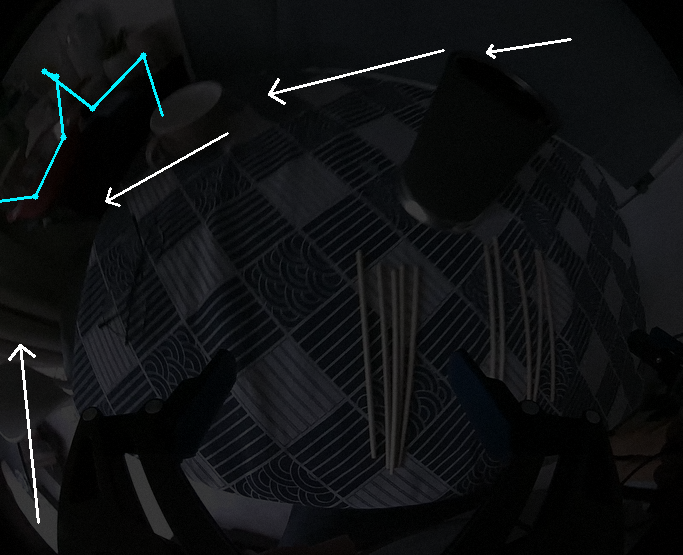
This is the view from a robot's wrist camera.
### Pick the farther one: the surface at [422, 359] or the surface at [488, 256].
surface at [488, 256]

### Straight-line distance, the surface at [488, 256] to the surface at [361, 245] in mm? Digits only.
146

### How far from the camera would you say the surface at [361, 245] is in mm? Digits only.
258

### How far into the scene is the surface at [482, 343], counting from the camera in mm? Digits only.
235

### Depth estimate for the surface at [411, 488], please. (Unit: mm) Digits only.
185

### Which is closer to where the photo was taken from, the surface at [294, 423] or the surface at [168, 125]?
surface at [294, 423]

